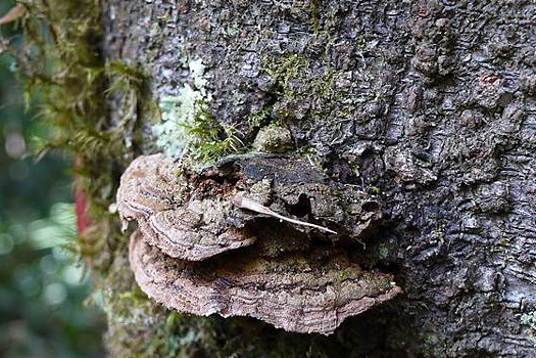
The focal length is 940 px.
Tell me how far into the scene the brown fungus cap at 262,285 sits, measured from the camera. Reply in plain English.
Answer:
The brown fungus cap at 262,285 sits about 32.6cm away.
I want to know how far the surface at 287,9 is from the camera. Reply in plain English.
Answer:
Maybe 33.6cm.
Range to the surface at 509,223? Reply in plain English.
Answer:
About 33.3cm from the camera.
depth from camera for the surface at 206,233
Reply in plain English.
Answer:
The depth is 32.6cm.
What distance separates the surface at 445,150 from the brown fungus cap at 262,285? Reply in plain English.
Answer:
Straight line: 8.1cm.
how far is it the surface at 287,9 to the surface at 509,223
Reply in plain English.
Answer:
Close to 11.0cm.
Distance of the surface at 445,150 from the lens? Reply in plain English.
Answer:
Approximately 33.2cm.
